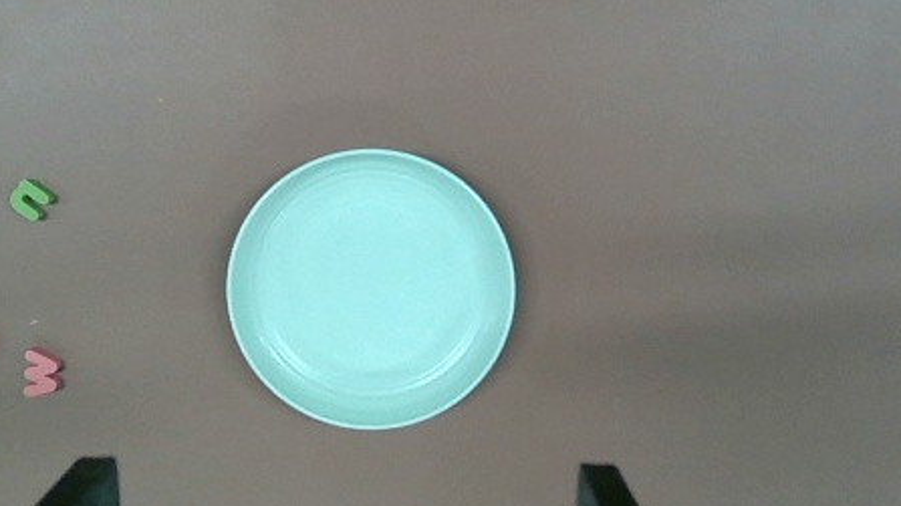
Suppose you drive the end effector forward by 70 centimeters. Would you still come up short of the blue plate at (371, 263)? Nope
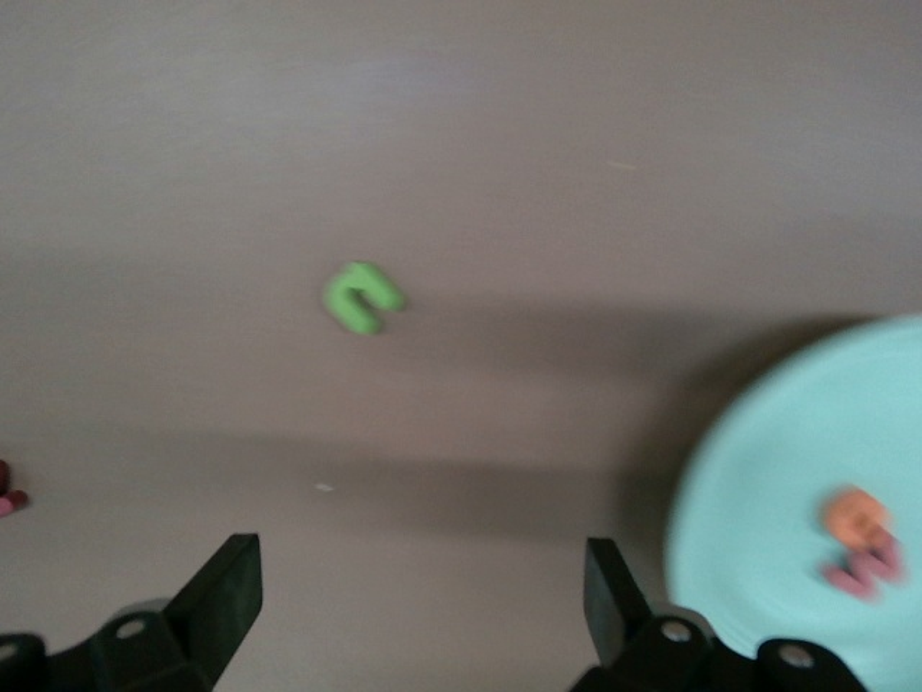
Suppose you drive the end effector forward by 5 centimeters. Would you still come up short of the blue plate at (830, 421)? Yep
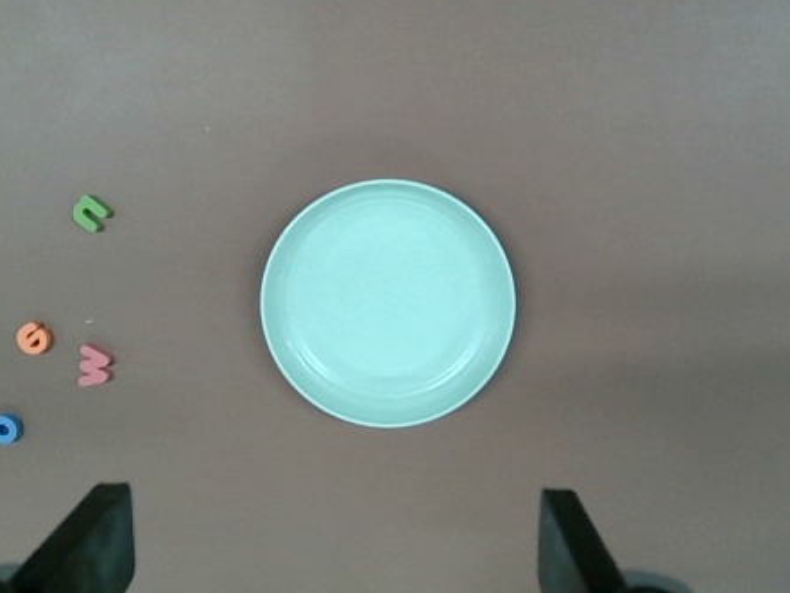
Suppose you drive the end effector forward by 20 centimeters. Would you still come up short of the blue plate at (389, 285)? Yep
